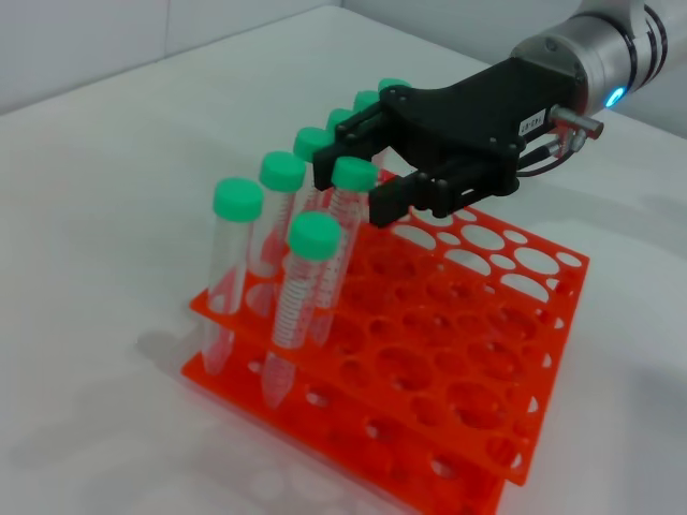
Would you say point (x=134, y=142) or the rack seen at (x=430, y=428) is farther from the camera?
Answer: point (x=134, y=142)
please estimate depth for the tube seen at (x=335, y=231)
Answer in centimetres.
Answer: about 25.3 cm
What's the depth of point (x=15, y=399) in this frame in centimetres?
Answer: about 28.8 cm
What distance is point (x=357, y=33) from the camera at in centimetres?
Answer: about 84.7 cm
